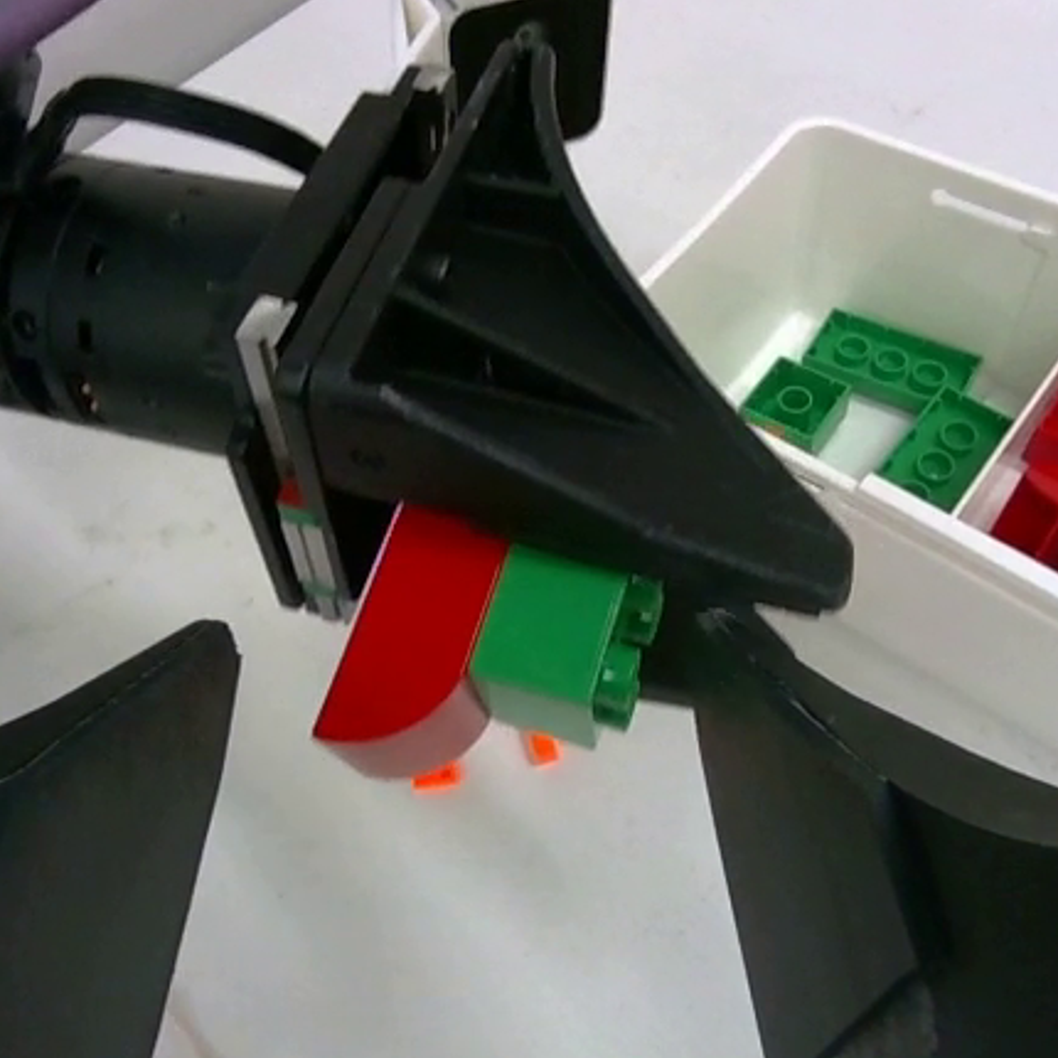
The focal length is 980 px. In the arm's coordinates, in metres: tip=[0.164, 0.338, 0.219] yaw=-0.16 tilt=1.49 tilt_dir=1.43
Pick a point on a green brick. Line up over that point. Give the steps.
Green brick: pixel (891, 367)
Where the gripper would land: (460, 636)
Offset right in the image ≈ 0.142 m
Offset up in the image ≈ 0.206 m
Image right, in the arm's axes = (cos(yaw), sin(yaw)) = (cos(-0.16), sin(-0.16)) = (0.987, -0.159)
Image up, in the arm's axes = (-sin(yaw), cos(yaw)) = (0.159, 0.987)
Move = offset right × image right + offset up × image up = 0.142 × (0.987, -0.159) + 0.206 × (0.159, 0.987) = (0.173, 0.181) m
Target = tip + move = (0.164, 0.338) + (0.173, 0.181) = (0.337, 0.519) m
Distance to move = √(0.173² + 0.181²) = 0.250 m
Lined up already (within 0.02 m)? 0.250 ≥ 0.02, so no
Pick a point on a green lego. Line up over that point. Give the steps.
Green lego: pixel (798, 404)
Where the gripper would land: (460, 636)
Offset right in the image ≈ 0.100 m
Offset up in the image ≈ 0.184 m
Image right, in the arm's axes = (cos(yaw), sin(yaw)) = (cos(-0.16), sin(-0.16)) = (0.987, -0.159)
Image up, in the arm's axes = (-sin(yaw), cos(yaw)) = (0.159, 0.987)
Move = offset right × image right + offset up × image up = 0.100 × (0.987, -0.159) + 0.184 × (0.159, 0.987) = (0.128, 0.166) m
Target = tip + move = (0.164, 0.338) + (0.128, 0.166) = (0.292, 0.504) m
Distance to move = √(0.128² + 0.166²) = 0.210 m
Lined up already (within 0.02 m)? 0.210 ≥ 0.02, so no
